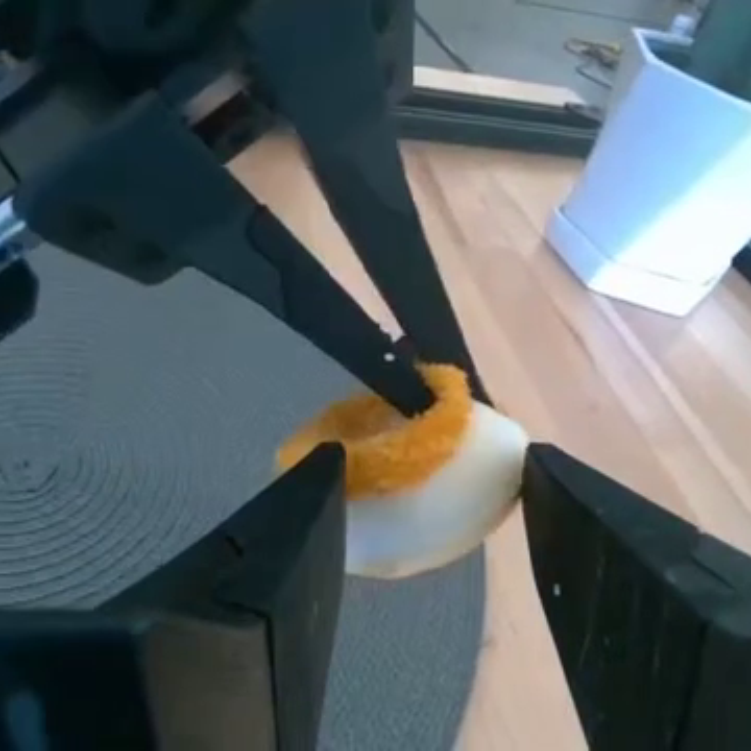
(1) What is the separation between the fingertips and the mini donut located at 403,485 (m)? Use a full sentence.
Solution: The mini donut located at 403,485 lies roughly 0.004 meters from the fingertips.
